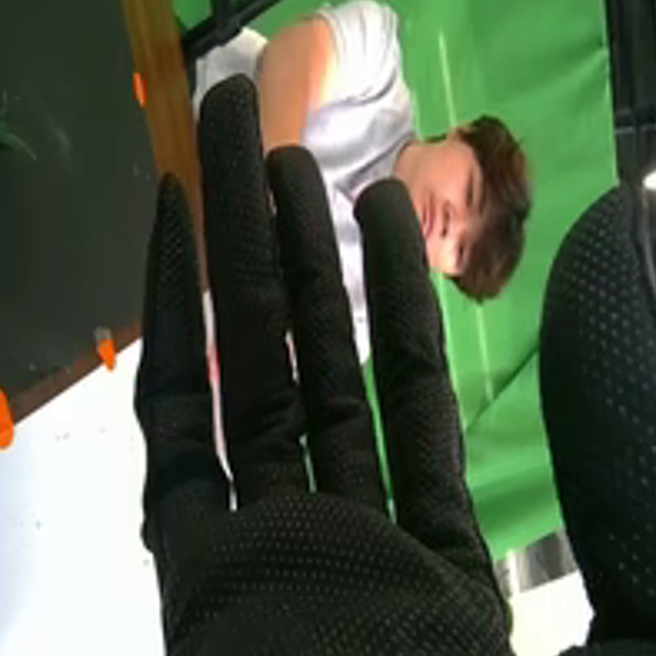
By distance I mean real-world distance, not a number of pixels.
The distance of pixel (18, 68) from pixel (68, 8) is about 0.072 m.
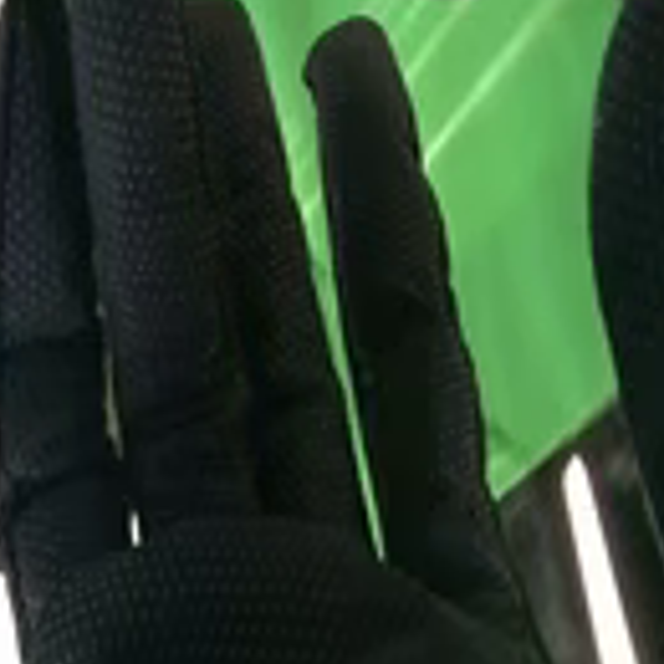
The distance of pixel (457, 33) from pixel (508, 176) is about 0.225 m.
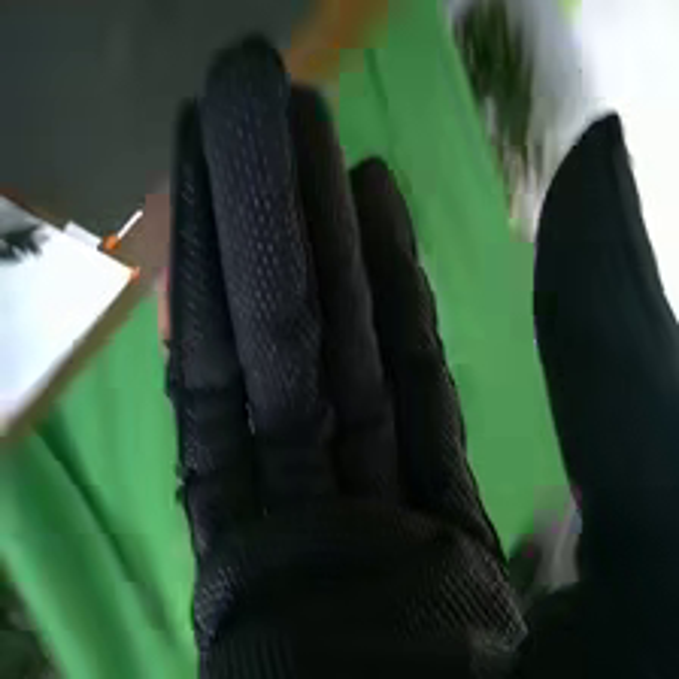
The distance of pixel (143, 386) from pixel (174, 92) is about 1.129 m.
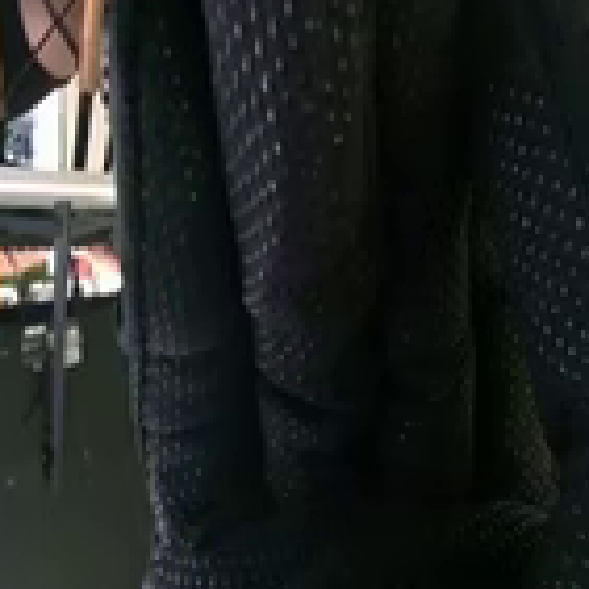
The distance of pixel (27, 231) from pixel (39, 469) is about 0.188 m.
